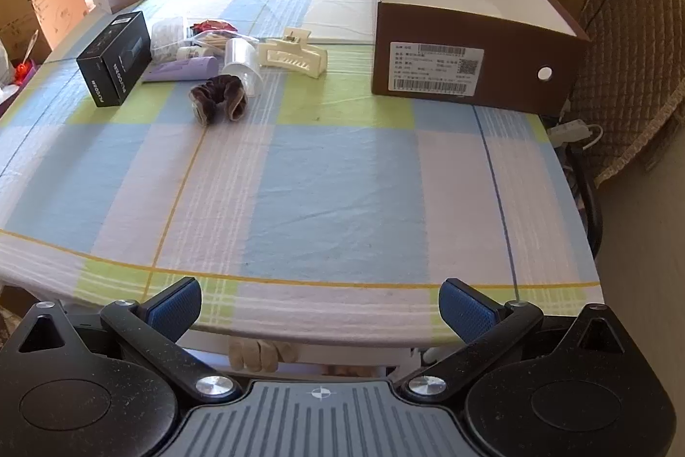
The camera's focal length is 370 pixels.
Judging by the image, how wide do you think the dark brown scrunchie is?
~5.9 cm
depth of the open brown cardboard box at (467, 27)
~31.2 cm
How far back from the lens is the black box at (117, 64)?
~38.1 cm
